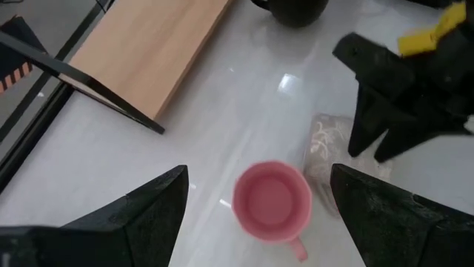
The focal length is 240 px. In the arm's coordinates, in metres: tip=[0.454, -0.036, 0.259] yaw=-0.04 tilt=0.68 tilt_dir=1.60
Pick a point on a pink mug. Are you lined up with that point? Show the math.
Pink mug: pixel (272, 202)
Spot straight below the gripper: (257, 203)
Gap right in the picture ≈ 0.019 m
Gap up in the picture ≈ 0.001 m
Picture right, in the arm's axes = (cos(yaw), sin(yaw)) = (cos(-0.04), sin(-0.04)) = (0.999, -0.040)
Picture up, in the arm's axes = (-sin(yaw), cos(yaw)) = (0.040, 0.999)
Move = gap right · picture right + gap up · picture up = 0.019 · (0.999, -0.040) + 0.001 · (0.040, 0.999) = (0.019, 0.000) m
Target = tip + move = (0.454, -0.036) + (0.019, 0.000) = (0.473, -0.036) m
Distance to move = √(0.019² + 0.000²) = 0.019 m
Lined up (within 0.02 m)? 0.019 < 0.02, so yes
